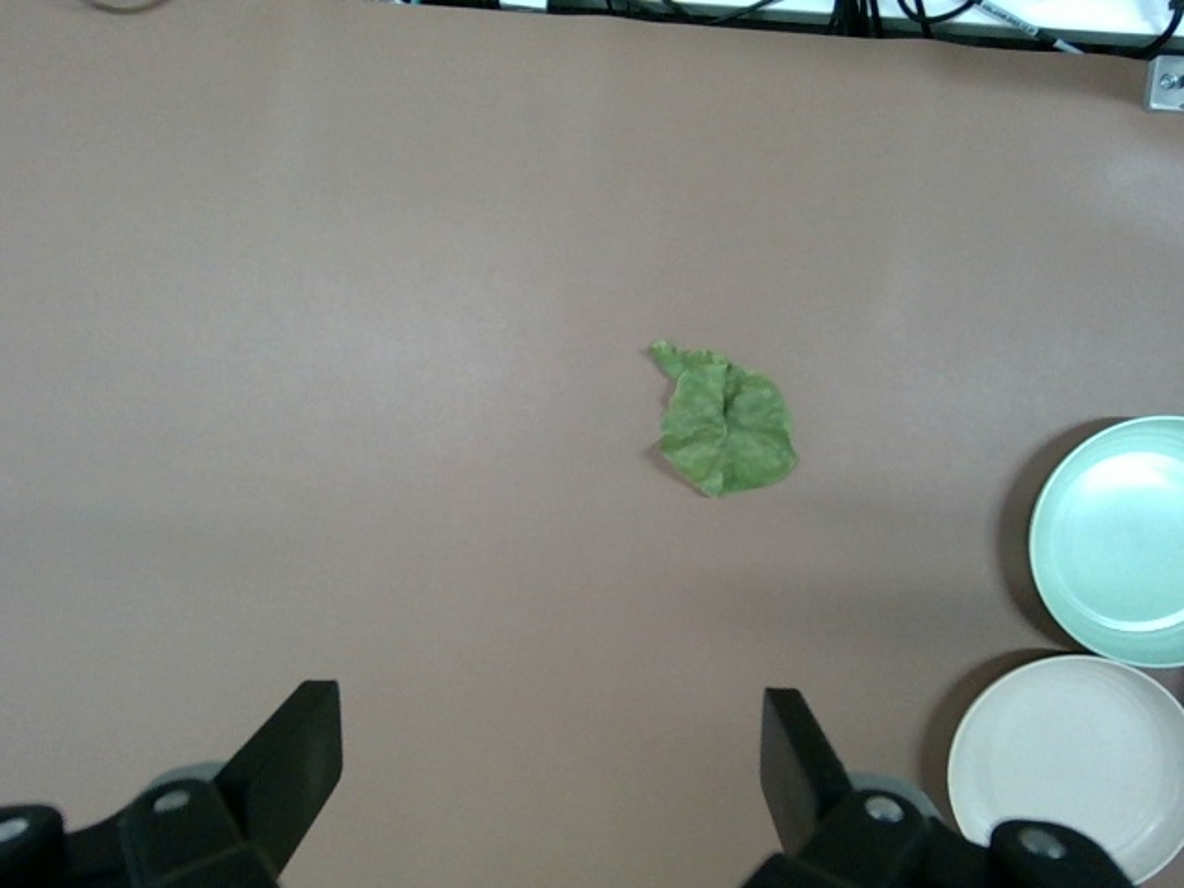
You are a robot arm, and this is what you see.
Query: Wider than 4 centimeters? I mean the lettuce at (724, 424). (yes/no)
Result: yes
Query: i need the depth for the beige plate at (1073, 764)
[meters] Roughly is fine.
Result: 0.58 meters
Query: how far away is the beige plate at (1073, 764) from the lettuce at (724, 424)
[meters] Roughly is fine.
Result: 0.40 meters
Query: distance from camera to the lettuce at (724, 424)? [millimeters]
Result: 580 millimeters
